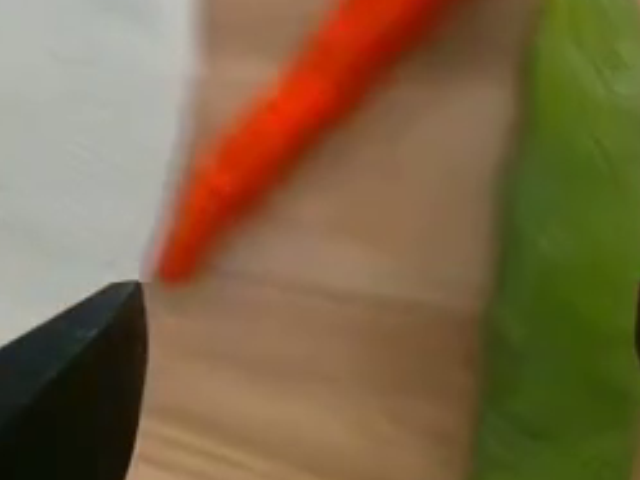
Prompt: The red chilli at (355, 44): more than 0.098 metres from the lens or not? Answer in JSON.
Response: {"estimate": true}

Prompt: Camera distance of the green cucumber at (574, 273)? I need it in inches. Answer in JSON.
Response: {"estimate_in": 7.9}

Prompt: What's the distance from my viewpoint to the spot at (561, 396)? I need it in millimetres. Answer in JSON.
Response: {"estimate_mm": 203}

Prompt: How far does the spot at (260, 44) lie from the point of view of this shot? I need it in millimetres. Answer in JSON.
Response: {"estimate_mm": 235}

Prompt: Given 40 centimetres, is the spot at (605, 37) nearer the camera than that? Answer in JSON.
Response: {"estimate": true}

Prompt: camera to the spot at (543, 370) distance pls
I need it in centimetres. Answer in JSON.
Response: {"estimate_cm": 20.3}

